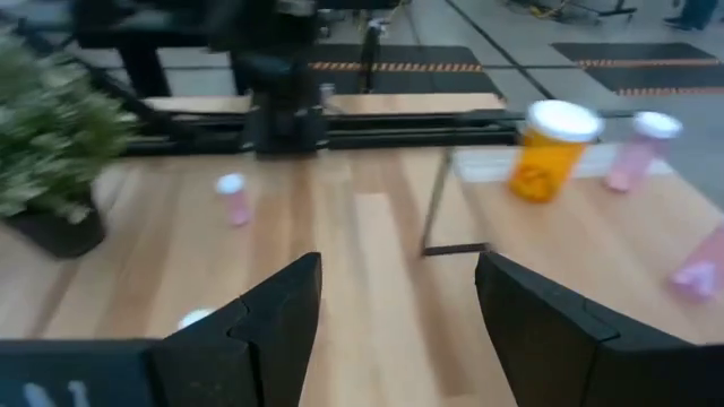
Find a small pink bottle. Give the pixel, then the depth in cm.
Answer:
[233,198], 41.7 cm

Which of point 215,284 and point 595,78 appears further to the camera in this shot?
point 595,78

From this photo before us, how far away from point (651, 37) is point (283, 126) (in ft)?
14.822

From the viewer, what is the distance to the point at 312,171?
53.3 cm

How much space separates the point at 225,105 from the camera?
2.132 feet

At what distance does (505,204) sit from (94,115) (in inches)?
14.60

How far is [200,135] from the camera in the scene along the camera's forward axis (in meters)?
0.537

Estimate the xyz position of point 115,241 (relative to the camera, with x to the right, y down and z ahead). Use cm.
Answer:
(-29.2, 4.3, 42.0)

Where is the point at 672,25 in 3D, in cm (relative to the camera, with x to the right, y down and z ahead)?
(330.1, -194.1, 391.8)

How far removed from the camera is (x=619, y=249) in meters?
0.255

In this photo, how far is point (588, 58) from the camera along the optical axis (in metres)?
3.165

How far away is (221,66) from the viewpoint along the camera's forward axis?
2684 millimetres

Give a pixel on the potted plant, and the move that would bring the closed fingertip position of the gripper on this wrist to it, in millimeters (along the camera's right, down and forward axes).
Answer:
(51, 147), offset (-273, -66, 191)

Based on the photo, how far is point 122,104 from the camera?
46.7 cm

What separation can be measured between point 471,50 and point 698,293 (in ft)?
10.904

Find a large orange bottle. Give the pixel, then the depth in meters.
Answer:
(548, 149), 0.255 meters

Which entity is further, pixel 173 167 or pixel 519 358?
pixel 173 167

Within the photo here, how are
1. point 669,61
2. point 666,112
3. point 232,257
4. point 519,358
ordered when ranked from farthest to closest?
point 669,61, point 666,112, point 232,257, point 519,358

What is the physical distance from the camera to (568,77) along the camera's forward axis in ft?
9.377

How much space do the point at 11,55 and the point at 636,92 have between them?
3.451m
